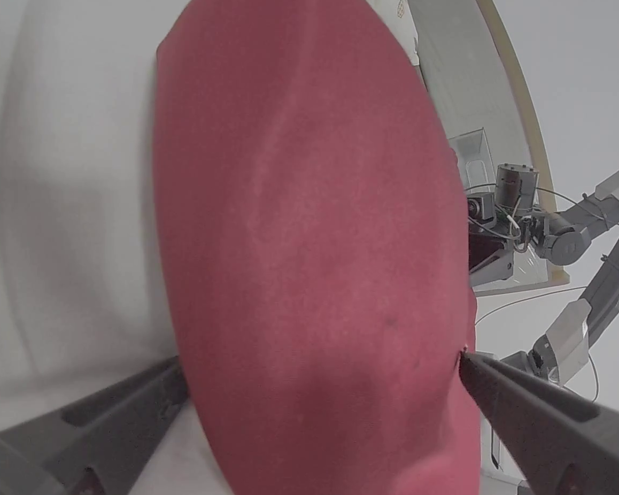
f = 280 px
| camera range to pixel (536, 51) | 726 mm. |
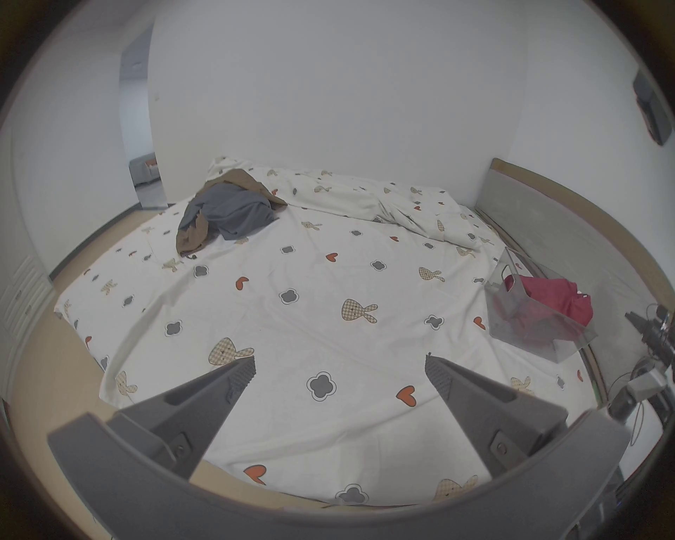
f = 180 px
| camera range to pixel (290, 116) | 934 mm. |
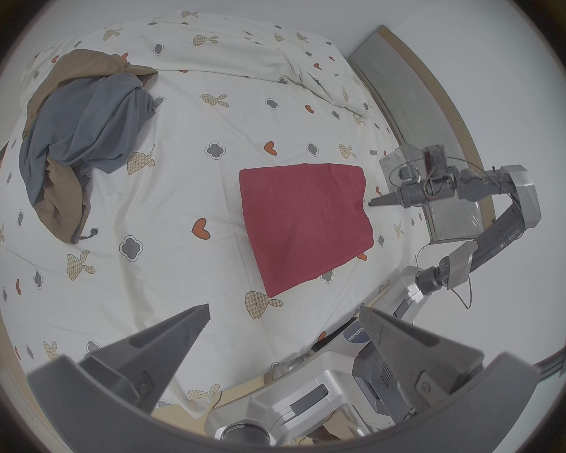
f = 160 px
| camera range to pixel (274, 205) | 299 mm. |
